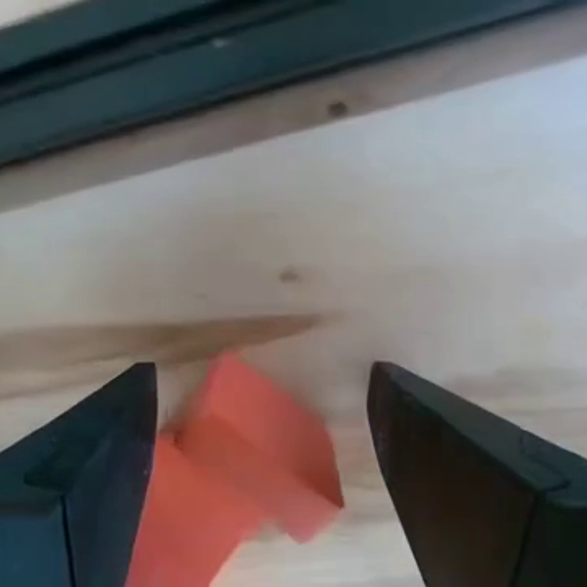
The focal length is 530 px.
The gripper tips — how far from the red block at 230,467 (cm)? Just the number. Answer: 1.8
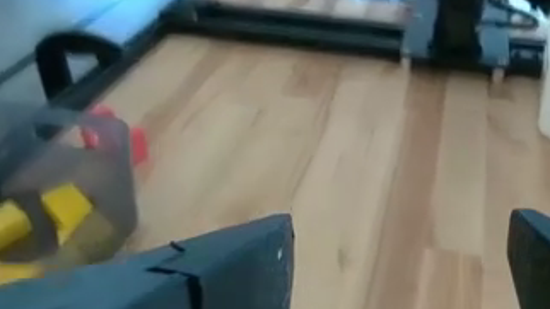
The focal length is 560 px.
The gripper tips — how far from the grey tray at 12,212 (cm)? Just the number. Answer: 40.4
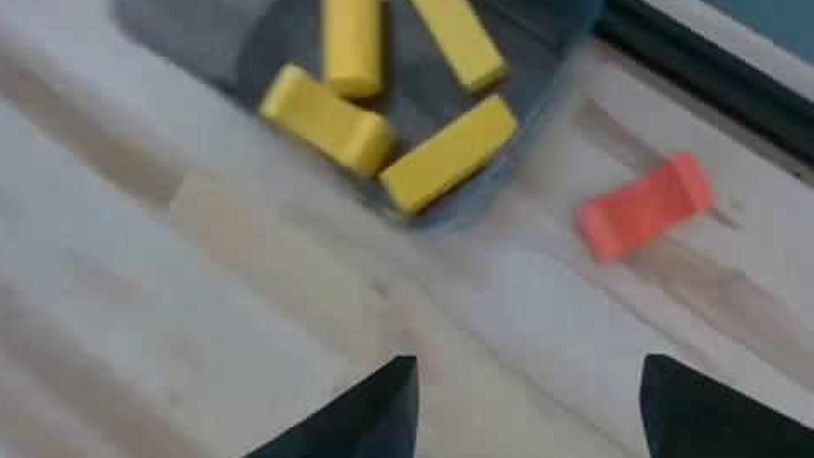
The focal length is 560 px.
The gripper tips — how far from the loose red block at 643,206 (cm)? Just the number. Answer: 18.8
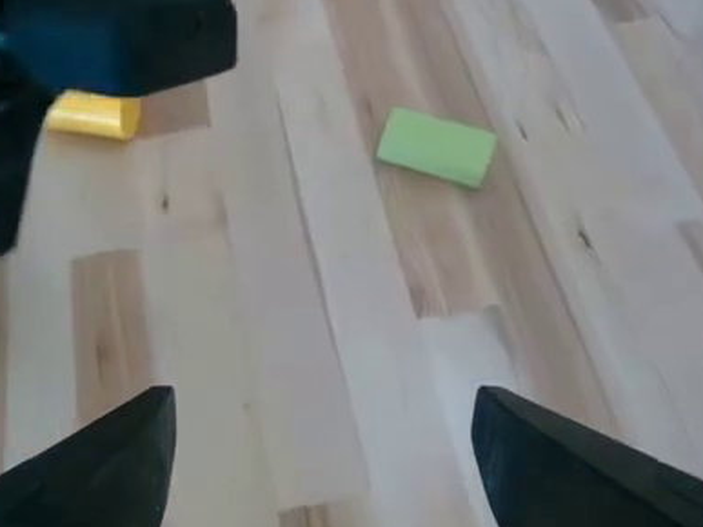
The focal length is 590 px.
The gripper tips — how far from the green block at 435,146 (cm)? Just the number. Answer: 26.1
